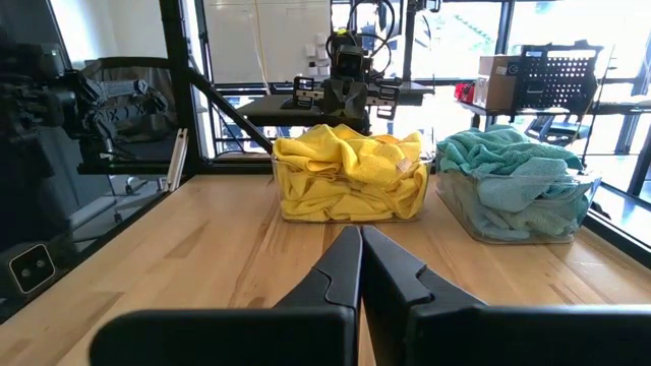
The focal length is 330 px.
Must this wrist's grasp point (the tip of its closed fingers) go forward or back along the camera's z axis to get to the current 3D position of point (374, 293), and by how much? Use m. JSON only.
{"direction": "back", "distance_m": 0.027}

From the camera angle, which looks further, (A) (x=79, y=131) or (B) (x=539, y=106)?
(B) (x=539, y=106)

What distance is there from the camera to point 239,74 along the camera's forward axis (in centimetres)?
242.0

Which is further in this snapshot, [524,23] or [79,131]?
[524,23]

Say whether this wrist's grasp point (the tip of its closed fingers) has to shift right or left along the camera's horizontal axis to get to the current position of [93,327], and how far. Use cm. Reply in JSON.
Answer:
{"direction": "left", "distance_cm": 24.9}

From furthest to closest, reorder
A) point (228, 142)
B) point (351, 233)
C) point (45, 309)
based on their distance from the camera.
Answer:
point (228, 142)
point (45, 309)
point (351, 233)

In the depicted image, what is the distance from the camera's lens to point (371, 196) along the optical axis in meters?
0.52

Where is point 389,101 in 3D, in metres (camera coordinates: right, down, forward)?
(0.100, -0.142, 0.570)

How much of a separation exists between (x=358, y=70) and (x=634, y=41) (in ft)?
10.50

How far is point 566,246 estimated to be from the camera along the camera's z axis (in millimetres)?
460

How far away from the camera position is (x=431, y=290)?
64 mm

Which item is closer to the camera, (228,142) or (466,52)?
(228,142)

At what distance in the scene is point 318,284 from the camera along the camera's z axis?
0.07 meters

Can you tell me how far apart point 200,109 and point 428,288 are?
2.541 ft

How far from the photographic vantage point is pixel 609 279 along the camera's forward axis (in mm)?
390

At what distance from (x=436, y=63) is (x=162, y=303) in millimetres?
3021

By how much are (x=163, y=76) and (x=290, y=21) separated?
1.74m

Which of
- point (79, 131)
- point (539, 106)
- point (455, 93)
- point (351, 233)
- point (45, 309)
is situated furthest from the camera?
point (455, 93)

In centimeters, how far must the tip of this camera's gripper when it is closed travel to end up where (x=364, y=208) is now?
41.8

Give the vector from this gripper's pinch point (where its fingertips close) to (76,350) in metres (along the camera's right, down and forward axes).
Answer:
(-0.245, 0.135, 0.191)

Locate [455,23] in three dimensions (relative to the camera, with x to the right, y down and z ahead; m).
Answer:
(1.057, -1.363, 2.799)

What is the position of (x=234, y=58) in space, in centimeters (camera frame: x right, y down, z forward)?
(-70.3, -90.6, 238.3)

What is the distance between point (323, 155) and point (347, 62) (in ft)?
0.60

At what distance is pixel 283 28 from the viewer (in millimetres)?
2286

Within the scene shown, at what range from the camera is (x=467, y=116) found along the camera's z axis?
9.156 ft

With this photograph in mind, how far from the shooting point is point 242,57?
2.38 m

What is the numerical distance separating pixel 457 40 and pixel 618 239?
9.209 feet
